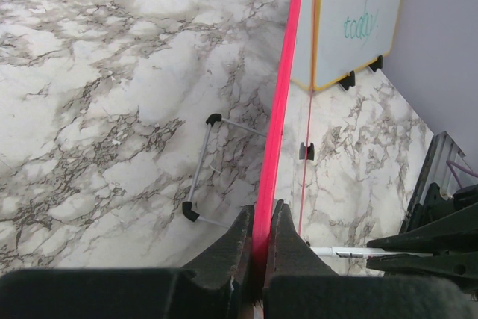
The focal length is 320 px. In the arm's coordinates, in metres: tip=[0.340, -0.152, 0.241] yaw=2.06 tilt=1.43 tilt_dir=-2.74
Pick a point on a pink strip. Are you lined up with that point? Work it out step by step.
Pink strip: at (277, 116)
Where the gripper would land if lowered straight down: (150, 289)
Error right in the image ≈ -0.013 m, after correcting for the viewing angle (in raw pixels, the point is right of the landing spot)
Error up in the image ≈ 0.027 m
Image right, in the arm's axes = (cos(yaw), sin(yaw)) = (cos(2.06), sin(2.06)) = (-0.470, 0.883)
Image up, in the arm's axes = (-sin(yaw), cos(yaw)) = (-0.883, -0.470)
Move = error right · image right + error up · image up = -0.013 · (-0.470, 0.883) + 0.027 · (-0.883, -0.470) = (-0.018, -0.024) m
Goal = tip + move = (0.340, -0.152) + (-0.018, -0.024) = (0.322, -0.176) m
Distance to move = √((-0.018)² + (-0.024)²) = 0.030 m
Lined up (within 0.02 m)? 0.030 ≥ 0.02, so no
